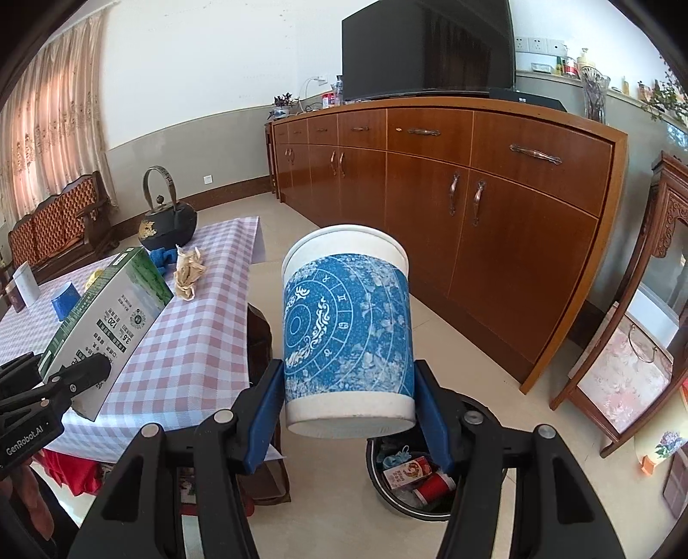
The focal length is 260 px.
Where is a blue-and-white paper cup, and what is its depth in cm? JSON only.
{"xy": [347, 311], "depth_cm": 10.1}
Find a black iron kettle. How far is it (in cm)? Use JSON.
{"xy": [168, 225], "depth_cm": 43.2}
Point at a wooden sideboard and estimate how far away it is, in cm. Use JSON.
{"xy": [498, 198], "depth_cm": 57.4}
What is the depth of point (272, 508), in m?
0.445
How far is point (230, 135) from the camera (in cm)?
210.7
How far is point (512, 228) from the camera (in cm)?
56.9
